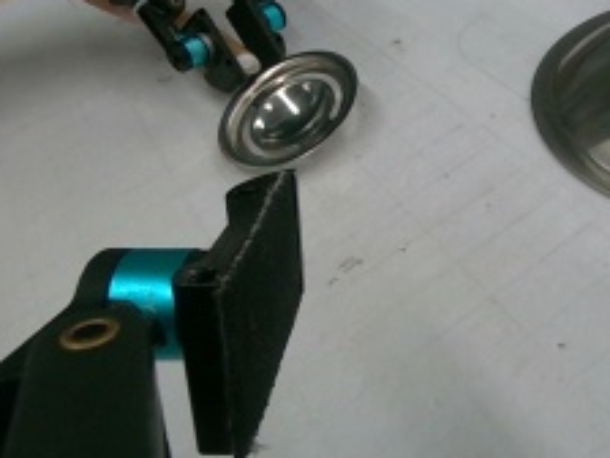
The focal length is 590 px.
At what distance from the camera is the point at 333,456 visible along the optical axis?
183 millimetres

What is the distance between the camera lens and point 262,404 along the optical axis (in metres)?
0.083

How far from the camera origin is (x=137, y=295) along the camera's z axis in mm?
79

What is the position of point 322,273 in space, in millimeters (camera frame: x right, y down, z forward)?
(8, 17, 230)

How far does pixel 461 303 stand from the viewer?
201 millimetres

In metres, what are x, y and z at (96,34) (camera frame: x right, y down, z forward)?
(-0.140, -0.134, 0.424)

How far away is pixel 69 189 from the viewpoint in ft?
1.034

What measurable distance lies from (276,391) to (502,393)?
0.074m

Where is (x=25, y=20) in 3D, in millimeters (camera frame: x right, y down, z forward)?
(-205, -157, 471)

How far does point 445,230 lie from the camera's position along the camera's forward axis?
8.82 inches

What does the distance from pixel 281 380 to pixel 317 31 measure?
0.217 m

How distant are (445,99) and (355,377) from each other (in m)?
0.143

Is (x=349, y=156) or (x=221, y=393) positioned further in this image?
(x=349, y=156)

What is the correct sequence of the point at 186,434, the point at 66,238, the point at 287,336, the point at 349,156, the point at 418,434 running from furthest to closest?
the point at 66,238 > the point at 349,156 > the point at 186,434 > the point at 418,434 > the point at 287,336

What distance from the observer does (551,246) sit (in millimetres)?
203

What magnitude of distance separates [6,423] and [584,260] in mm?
179

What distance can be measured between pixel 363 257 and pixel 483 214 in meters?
0.050

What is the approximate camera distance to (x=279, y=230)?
9.3 cm

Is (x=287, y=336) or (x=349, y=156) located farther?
(x=349, y=156)

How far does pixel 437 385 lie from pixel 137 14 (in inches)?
8.87

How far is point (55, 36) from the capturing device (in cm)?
43.7

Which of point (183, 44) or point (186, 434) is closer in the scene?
point (186, 434)

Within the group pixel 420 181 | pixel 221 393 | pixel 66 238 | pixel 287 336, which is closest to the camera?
pixel 221 393
